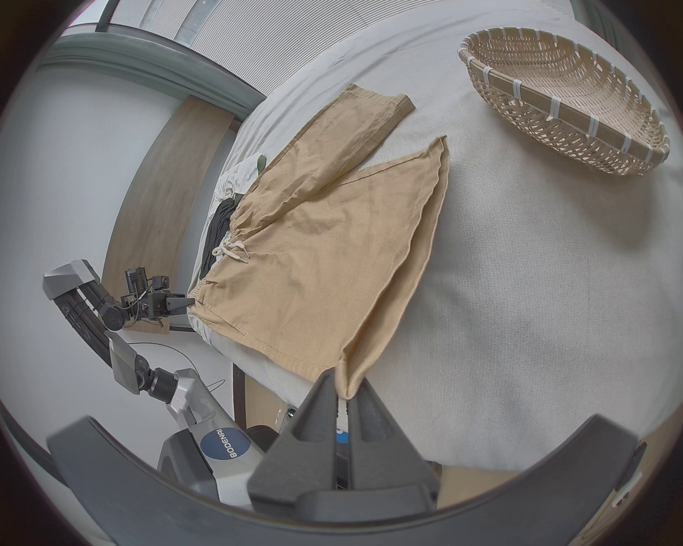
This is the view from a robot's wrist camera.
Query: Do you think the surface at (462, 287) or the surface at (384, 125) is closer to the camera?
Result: surface at (462, 287)
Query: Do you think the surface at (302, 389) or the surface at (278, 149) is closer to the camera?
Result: surface at (302, 389)
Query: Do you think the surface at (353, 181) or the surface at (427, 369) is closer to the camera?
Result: surface at (427, 369)
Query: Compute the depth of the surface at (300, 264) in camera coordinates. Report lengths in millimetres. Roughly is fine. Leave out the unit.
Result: 255
